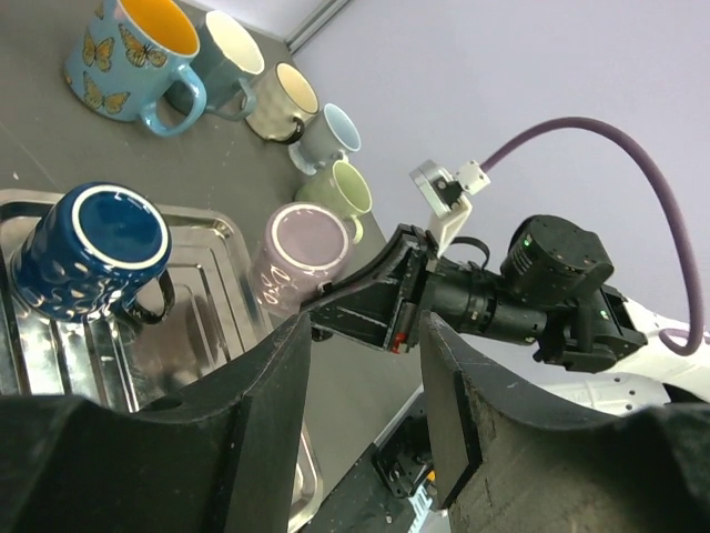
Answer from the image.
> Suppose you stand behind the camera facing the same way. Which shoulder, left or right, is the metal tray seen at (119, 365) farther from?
right
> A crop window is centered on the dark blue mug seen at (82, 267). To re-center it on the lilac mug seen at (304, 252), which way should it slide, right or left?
right
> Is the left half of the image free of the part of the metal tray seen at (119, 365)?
no
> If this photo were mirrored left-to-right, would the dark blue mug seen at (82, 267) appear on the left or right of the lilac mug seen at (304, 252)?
right
